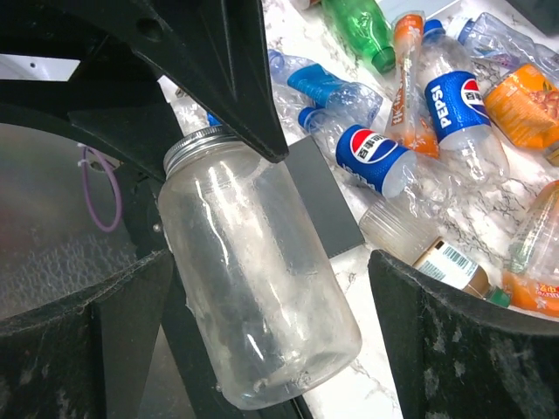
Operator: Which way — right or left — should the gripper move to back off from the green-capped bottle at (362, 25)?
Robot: left
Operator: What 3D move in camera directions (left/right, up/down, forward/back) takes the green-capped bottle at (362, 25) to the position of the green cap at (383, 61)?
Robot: right by 2.6 centimetres, down by 5.1 centimetres, back by 0.6 centimetres
